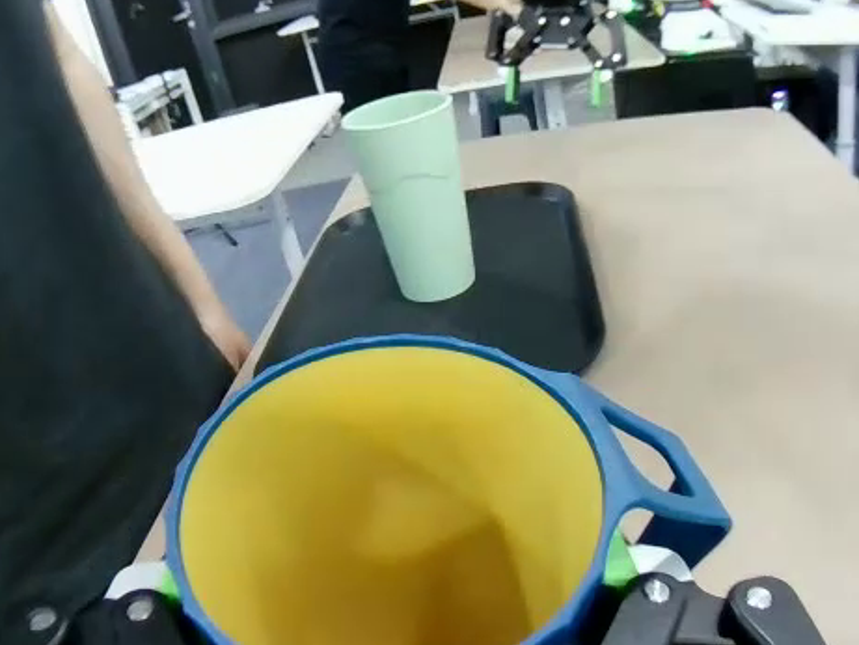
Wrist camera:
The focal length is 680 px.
- the tumbler overall length: 7 in
- distance between the mug @ (401, 528) and the tumbler @ (414, 191): 15 in
- the tumbler width across: 3 in
- camera-to-mug distance: 6 in
